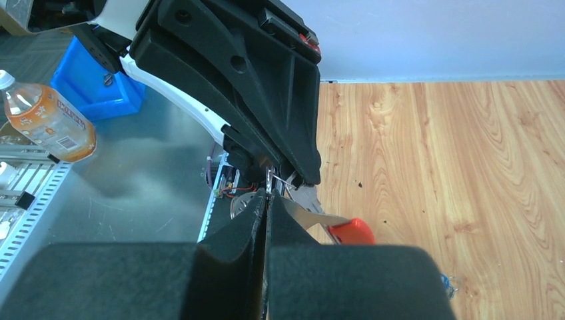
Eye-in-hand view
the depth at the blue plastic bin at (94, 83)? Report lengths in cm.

roughly 71.6 cm

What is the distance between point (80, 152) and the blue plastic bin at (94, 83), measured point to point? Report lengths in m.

roughly 0.218 m

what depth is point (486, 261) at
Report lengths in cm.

roughly 40.1 cm

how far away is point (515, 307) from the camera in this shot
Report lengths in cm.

roughly 36.7 cm

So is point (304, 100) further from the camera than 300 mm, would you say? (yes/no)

no

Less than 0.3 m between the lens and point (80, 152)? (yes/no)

no

